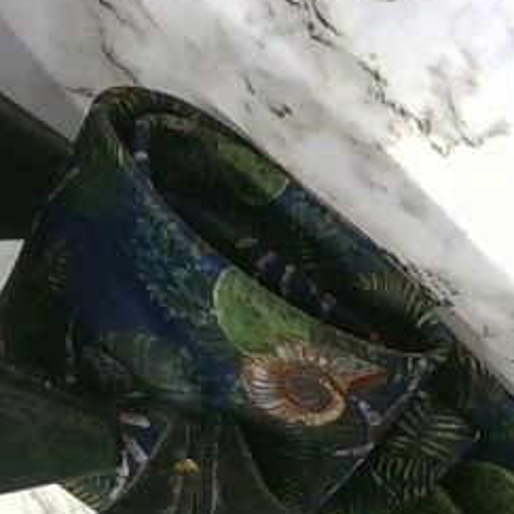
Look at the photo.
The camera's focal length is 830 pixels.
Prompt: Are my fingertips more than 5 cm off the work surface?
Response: nope

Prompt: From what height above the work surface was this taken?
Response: ~14.3 cm

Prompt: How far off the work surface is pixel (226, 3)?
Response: ~0.0 cm

